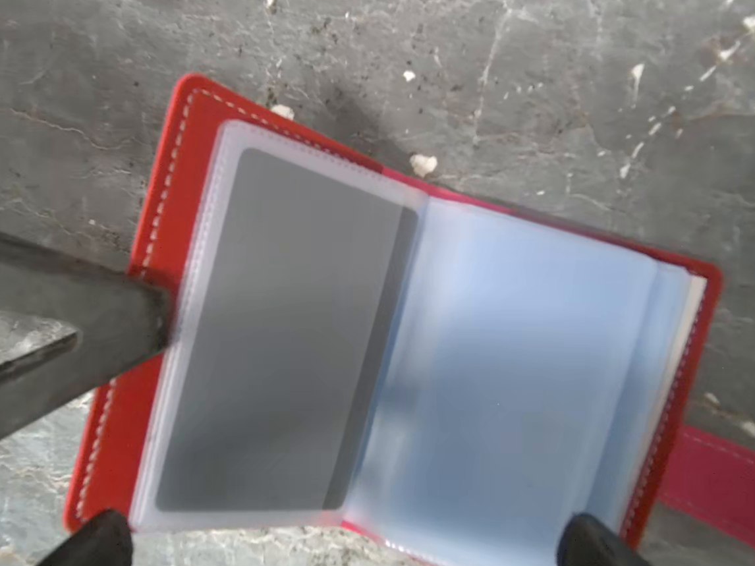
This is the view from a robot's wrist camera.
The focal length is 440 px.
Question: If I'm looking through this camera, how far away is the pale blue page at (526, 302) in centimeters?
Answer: 12.4 centimeters.

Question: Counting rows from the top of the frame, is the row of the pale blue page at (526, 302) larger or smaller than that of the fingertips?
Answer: Smaller.

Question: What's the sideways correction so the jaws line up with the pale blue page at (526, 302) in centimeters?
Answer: 5.1 centimeters to the right.

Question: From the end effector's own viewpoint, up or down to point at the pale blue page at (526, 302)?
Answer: Up.

